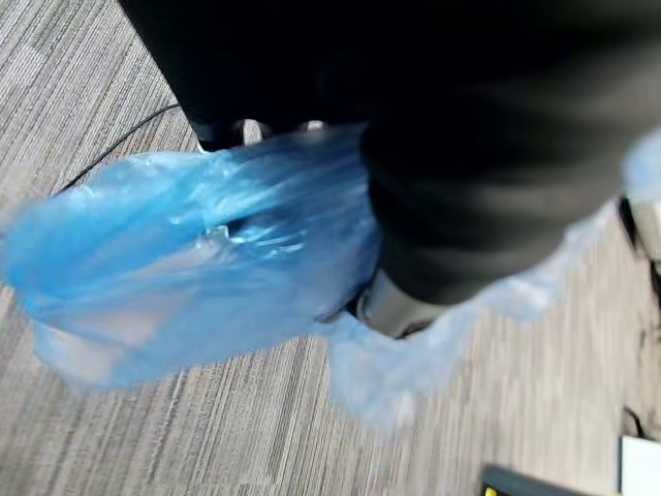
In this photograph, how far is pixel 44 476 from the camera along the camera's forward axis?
46.1cm

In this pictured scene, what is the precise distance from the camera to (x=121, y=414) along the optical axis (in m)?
0.525

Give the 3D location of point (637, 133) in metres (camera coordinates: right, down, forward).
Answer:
(0.044, -0.020, 0.047)

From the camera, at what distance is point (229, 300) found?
112 millimetres

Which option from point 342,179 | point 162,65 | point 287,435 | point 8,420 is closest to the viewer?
point 162,65

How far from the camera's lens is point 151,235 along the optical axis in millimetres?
106

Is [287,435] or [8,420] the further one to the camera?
[287,435]

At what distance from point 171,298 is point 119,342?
0.102 ft

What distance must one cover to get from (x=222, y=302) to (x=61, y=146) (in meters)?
0.563

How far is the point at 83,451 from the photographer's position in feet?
1.613

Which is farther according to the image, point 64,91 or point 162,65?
point 64,91

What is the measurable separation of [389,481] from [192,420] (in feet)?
2.135

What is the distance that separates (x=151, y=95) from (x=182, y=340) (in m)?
0.615

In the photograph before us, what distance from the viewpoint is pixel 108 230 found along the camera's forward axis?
10.5 centimetres

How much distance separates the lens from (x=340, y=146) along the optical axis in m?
0.097

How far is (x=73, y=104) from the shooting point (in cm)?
49.8

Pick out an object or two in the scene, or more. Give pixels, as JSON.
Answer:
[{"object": "bag", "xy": [186, 269]}]

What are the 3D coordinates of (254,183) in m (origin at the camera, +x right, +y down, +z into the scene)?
(-0.026, -0.027, 0.103)
